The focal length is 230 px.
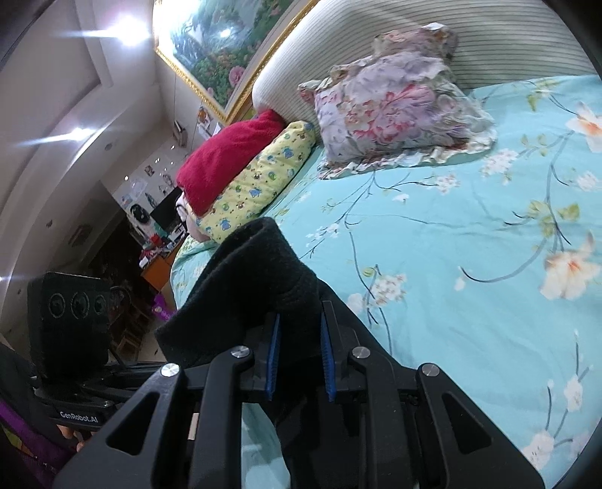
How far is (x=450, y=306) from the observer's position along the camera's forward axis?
16.6cm

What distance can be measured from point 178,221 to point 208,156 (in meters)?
2.271

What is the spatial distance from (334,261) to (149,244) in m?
3.034

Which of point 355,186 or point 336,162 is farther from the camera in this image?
point 336,162

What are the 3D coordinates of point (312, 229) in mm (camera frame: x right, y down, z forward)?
(26, -34, 439)

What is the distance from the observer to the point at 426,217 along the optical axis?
264 mm

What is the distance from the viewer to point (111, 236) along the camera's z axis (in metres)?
3.550

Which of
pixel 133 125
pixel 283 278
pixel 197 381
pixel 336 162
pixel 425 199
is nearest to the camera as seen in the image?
pixel 197 381

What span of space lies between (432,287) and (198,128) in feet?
7.840

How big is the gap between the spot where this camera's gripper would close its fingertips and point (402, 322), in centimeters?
12.2

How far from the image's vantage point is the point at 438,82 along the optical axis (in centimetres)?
25.4

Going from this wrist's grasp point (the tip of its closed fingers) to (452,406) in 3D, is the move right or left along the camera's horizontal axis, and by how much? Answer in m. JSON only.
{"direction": "right", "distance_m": 0.048}

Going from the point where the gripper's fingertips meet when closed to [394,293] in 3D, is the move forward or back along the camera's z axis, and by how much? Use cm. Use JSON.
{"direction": "forward", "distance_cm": 9.9}

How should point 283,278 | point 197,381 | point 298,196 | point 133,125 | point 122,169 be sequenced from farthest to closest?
point 122,169 > point 133,125 > point 298,196 > point 283,278 > point 197,381

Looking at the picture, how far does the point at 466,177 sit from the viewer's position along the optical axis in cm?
24.6

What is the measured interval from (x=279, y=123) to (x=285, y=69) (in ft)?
0.769

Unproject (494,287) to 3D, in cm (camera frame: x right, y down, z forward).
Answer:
(16.4, 3.3, 14.1)

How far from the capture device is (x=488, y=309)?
0.438 feet

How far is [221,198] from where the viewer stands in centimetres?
71.3

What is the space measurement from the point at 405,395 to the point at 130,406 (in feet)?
0.299

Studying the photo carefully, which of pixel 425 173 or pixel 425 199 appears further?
pixel 425 173

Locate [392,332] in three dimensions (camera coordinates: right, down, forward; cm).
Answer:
(8.8, 8.0, 19.5)

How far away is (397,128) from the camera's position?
0.349 metres

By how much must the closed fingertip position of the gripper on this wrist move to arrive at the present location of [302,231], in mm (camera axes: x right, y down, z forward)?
(6, -69, 331)

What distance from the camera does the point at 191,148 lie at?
2534 mm

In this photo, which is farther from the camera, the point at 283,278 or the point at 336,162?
the point at 336,162

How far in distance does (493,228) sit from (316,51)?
546 millimetres
